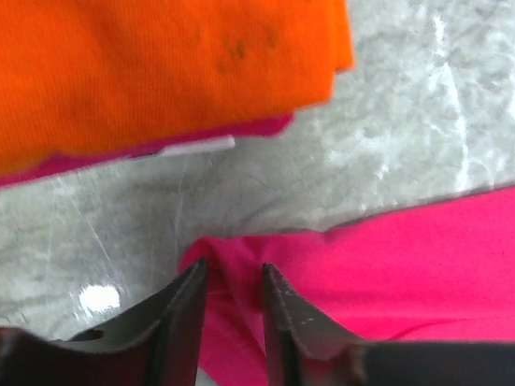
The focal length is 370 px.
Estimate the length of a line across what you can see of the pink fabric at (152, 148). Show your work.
Actual size ~ 6.9 cm
Edge pixels: (4, 177), (288, 122)
Apparent size = sqrt((288 - 4)**2 + (177 - 122)**2) = 289 px
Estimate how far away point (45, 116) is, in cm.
6.1
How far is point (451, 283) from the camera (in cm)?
18.0
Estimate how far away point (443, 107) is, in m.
0.170
